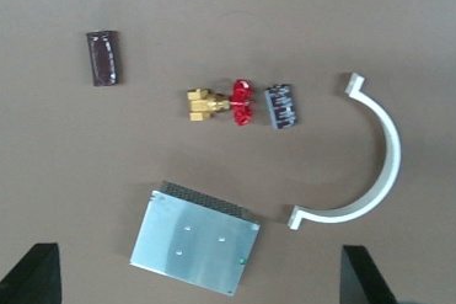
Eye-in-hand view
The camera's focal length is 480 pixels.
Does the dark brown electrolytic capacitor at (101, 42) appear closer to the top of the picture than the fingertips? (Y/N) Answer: Y.
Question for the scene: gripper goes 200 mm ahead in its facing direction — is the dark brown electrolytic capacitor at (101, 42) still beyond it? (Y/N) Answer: Y
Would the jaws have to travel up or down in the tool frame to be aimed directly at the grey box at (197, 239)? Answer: For pointing at the grey box at (197, 239), the required vertical shift in gripper coordinates is down.
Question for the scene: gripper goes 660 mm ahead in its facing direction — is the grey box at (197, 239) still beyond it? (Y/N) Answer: N
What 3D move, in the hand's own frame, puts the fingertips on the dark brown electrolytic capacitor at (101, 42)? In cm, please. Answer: Move the gripper 13.6 cm to the left, 8.4 cm up and 38.3 cm forward.
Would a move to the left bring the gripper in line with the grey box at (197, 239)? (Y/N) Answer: Y
